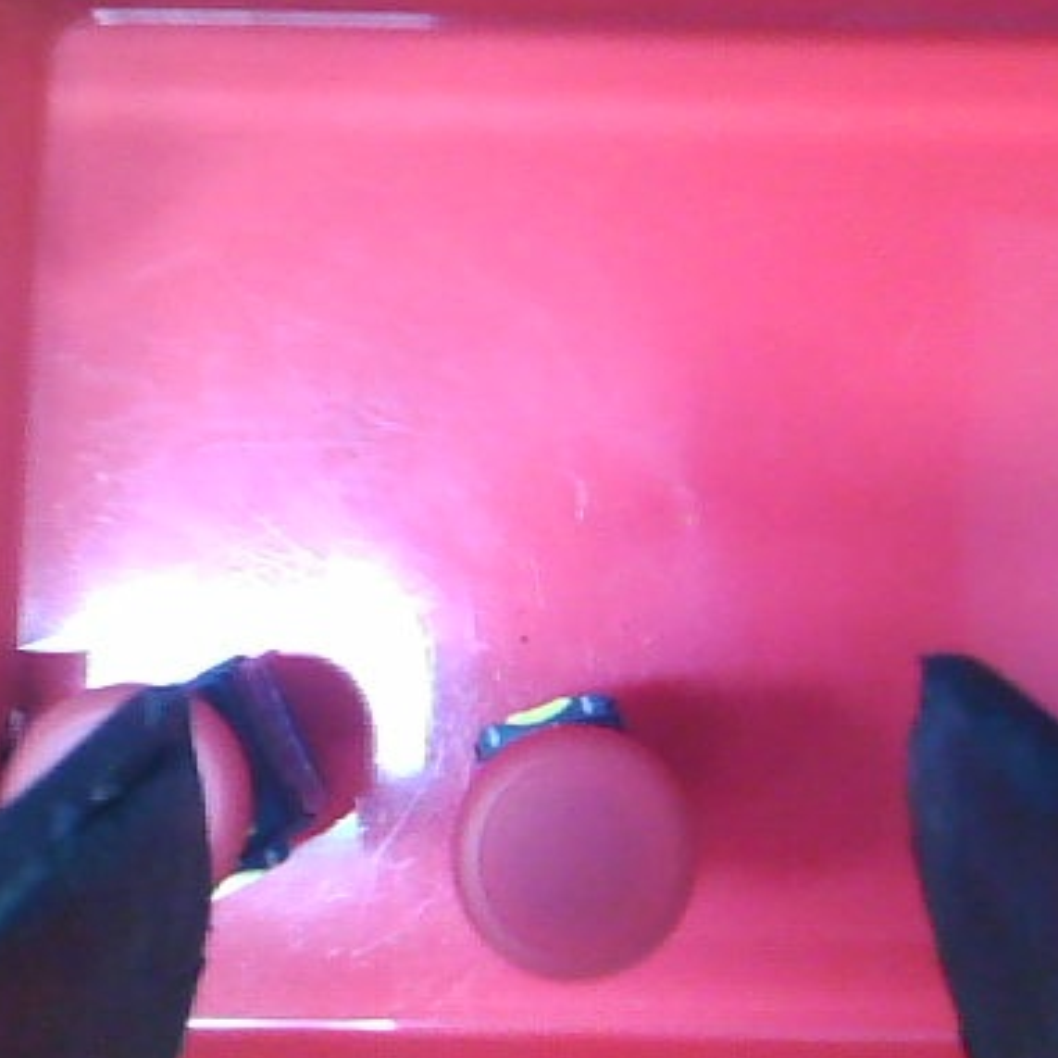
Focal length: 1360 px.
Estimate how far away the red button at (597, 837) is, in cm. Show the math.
Actual size: about 3.7 cm
Edge pixels: (454, 837), (692, 837)
Size in the image = 692 - 454 = 238 px
Depth = focal length * actual size / size in the image = 1360 * 3.7 / 238 = 21.1 cm
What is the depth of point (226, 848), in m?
0.213
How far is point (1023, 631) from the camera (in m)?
0.291
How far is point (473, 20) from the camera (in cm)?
30.4
